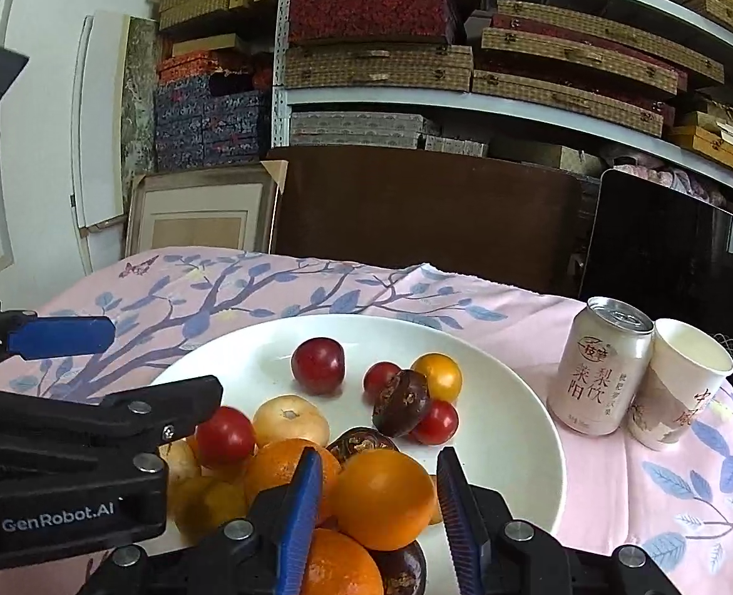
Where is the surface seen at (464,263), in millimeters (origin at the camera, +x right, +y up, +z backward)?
(261, 95, -1012)

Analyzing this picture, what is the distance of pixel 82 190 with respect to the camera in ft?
3.486

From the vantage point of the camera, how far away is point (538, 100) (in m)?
0.834

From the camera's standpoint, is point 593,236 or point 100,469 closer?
point 100,469

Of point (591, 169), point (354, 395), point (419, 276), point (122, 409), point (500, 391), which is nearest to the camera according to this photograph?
point (122, 409)

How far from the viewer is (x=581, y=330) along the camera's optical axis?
0.760 ft

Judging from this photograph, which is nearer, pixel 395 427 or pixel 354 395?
pixel 395 427

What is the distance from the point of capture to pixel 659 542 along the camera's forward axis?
0.464 ft

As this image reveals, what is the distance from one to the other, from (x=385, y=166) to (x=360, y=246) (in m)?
0.238

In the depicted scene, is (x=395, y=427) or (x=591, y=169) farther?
(x=591, y=169)

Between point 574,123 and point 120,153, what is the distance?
149.1cm

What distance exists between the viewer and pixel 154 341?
12.77 inches

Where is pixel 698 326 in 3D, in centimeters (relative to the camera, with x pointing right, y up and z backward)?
(87.1, -3.3, -73.8)

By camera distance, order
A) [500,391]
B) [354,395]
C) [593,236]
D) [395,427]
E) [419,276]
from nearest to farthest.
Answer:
[395,427] < [500,391] < [354,395] < [419,276] < [593,236]

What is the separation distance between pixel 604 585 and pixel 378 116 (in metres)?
1.135

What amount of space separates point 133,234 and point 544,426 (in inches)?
57.26

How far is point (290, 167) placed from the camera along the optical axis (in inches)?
43.10

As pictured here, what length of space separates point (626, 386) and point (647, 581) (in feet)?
0.676

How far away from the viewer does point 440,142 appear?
3.293ft

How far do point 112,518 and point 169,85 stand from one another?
161.0cm

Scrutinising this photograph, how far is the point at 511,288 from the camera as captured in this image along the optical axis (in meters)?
0.467

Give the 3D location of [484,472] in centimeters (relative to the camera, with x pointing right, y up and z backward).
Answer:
(6.8, -9.9, -19.9)

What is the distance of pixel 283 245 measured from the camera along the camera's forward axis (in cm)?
114.8
